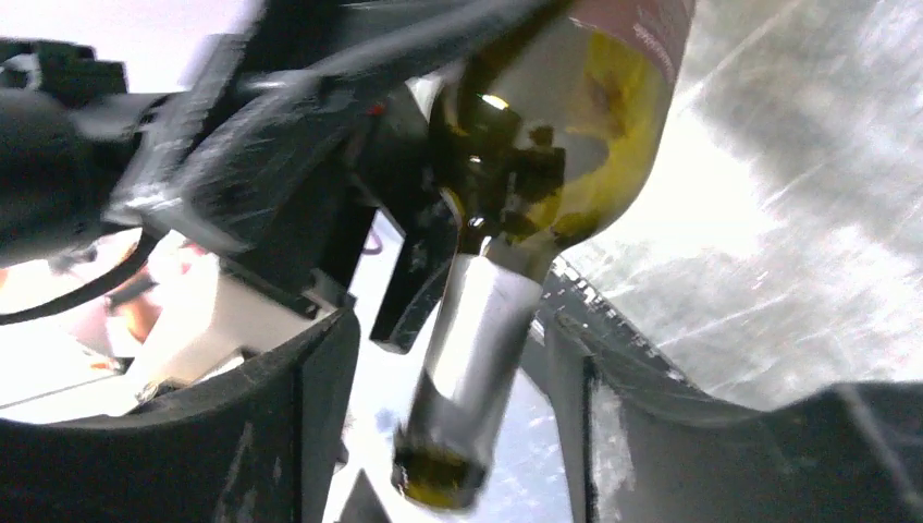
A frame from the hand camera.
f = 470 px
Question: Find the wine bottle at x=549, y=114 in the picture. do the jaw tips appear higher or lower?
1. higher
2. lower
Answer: 2

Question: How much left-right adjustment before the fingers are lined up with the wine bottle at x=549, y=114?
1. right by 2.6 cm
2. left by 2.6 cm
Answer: 1

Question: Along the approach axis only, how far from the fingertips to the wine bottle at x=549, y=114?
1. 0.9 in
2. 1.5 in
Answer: 1

